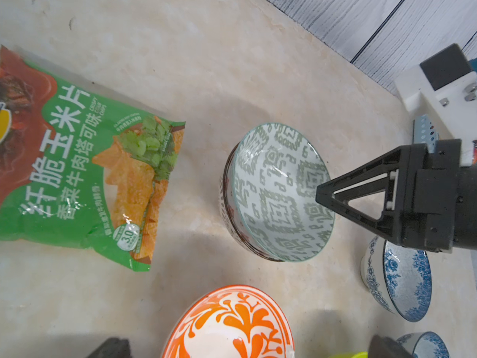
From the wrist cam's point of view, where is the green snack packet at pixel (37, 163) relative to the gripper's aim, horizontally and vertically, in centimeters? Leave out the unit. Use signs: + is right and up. [-12.9, 3.3]
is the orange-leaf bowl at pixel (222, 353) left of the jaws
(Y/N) Y
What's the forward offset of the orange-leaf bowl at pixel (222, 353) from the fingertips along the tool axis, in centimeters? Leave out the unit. 8.1
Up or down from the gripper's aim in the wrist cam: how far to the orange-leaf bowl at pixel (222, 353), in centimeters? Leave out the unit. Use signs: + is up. -13.0
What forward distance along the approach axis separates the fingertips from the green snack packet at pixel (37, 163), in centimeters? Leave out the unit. 9.1
